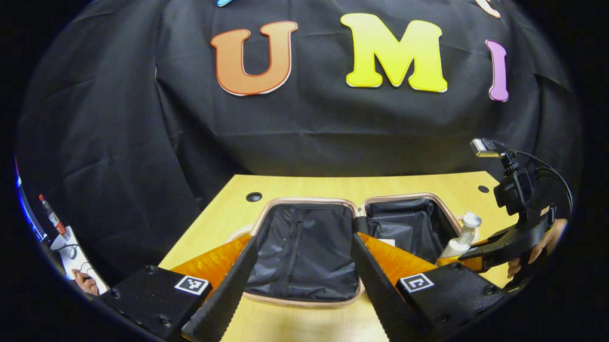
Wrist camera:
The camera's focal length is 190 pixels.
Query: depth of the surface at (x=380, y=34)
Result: The depth is 37.9 cm.
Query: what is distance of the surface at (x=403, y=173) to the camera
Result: About 60.8 cm.
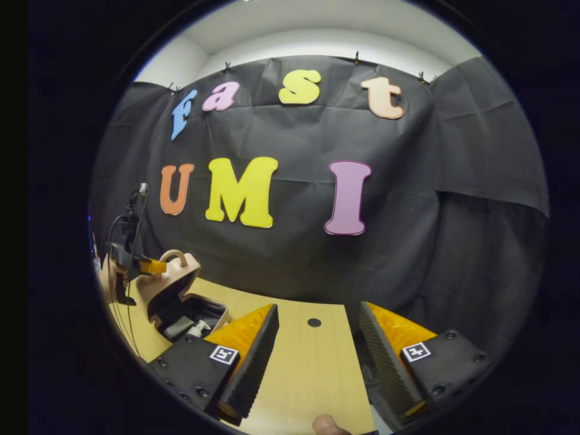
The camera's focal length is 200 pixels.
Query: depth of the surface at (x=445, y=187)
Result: The depth is 63.9 cm.
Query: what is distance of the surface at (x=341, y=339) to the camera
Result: About 56.8 cm.
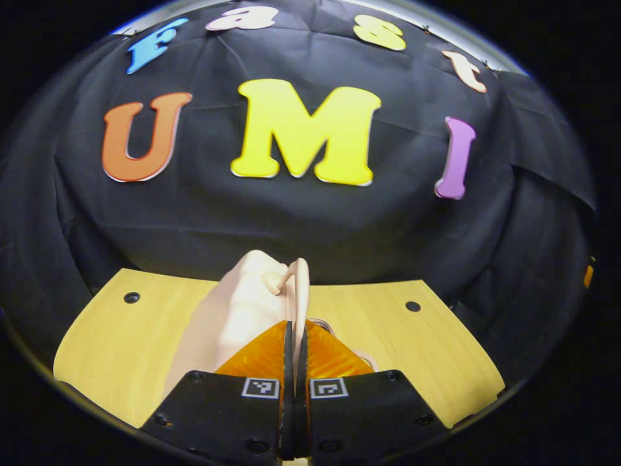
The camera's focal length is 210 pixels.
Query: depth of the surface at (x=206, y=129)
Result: The depth is 37.2 cm.
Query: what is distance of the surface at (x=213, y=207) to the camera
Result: About 44.7 cm.
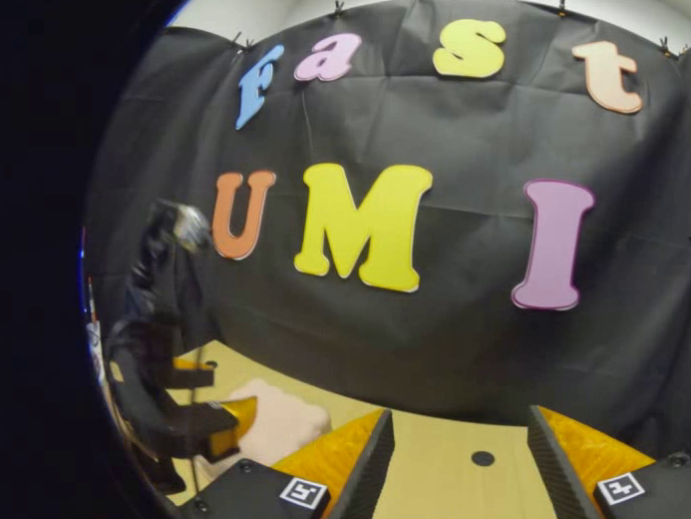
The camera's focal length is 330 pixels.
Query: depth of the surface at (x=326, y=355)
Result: The depth is 85.3 cm.
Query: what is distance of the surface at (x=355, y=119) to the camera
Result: About 76.8 cm.
